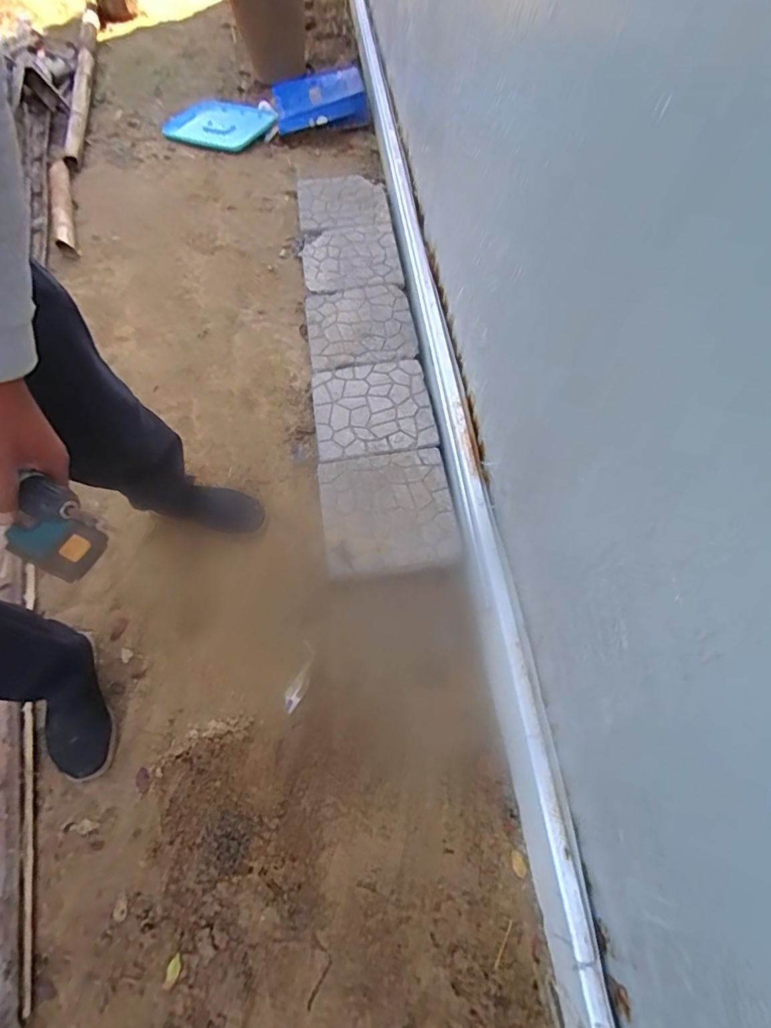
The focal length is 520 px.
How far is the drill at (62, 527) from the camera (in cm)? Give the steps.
Edge pixels: (18, 500), (108, 545)
Physical span ~ 11.3 cm
Apparent span = sqrt((108 - 18)**2 + (545 - 500)**2) = 101 px
Distance = focal length * physical span / apparent span = 520 * 11.3 / 101 = 58.2 cm
